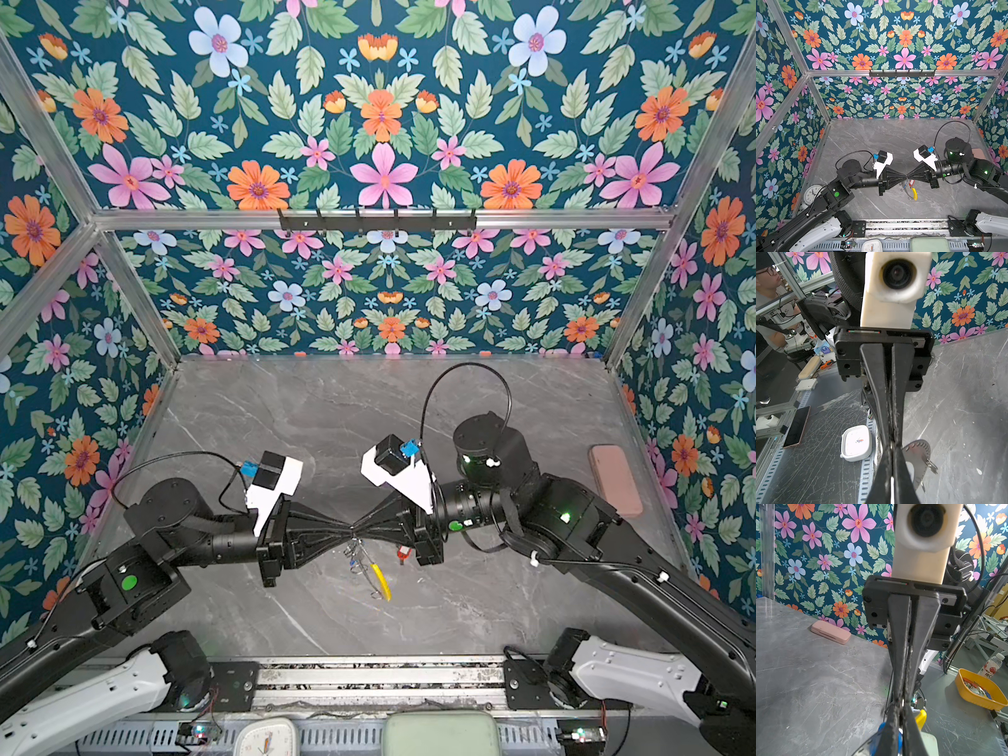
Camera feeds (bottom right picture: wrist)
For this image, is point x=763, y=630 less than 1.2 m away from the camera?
yes
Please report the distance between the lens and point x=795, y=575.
0.78 m
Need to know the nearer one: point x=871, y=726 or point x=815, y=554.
point x=871, y=726
